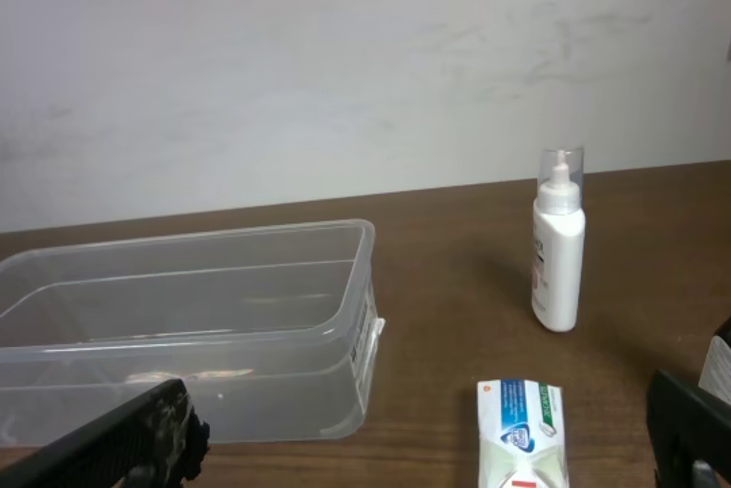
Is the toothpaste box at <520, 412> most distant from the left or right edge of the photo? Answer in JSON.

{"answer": "left"}

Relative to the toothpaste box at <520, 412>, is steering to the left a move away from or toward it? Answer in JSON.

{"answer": "away from"}

